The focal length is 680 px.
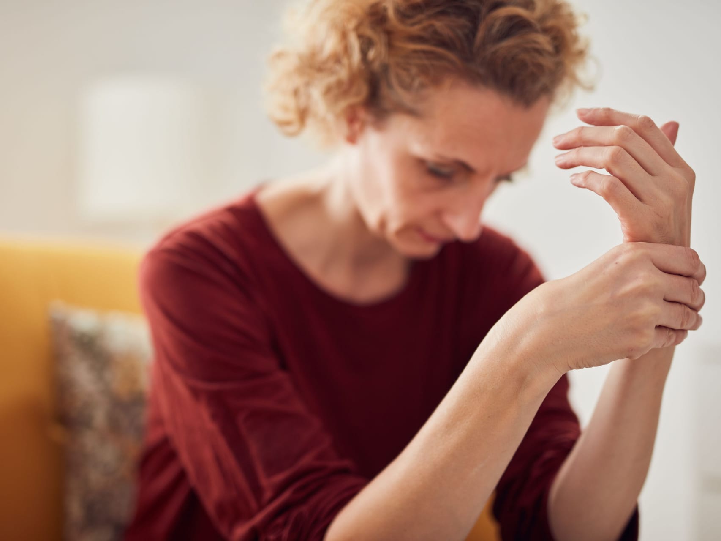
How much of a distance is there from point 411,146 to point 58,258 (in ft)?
2.45

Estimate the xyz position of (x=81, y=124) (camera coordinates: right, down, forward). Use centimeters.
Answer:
(-84, -44, 204)

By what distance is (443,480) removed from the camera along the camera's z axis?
0.62m

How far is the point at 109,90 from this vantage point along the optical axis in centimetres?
197

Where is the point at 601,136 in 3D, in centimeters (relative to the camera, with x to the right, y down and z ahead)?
(20, -11, 57)

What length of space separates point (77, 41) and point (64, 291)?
4.18 ft

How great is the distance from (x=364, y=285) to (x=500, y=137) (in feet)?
1.22

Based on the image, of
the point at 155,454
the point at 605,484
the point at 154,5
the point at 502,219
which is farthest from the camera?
the point at 154,5

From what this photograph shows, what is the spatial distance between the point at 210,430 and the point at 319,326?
0.78 ft

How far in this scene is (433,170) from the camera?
31.1 inches

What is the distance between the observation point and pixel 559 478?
79cm

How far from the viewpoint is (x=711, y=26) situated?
3.38ft

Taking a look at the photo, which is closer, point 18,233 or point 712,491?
point 712,491

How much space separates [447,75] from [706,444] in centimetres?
52

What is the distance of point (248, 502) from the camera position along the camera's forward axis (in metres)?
0.76

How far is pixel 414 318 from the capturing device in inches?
40.5

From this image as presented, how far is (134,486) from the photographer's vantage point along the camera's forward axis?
108 cm

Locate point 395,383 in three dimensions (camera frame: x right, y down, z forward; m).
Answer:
(0.05, 0.16, 0.99)

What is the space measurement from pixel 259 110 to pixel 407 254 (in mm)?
1881

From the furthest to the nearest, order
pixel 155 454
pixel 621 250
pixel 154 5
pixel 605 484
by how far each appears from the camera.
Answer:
pixel 154 5, pixel 155 454, pixel 605 484, pixel 621 250

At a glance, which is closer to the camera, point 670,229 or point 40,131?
point 670,229

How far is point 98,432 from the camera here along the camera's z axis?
108cm

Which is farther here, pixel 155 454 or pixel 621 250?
pixel 155 454
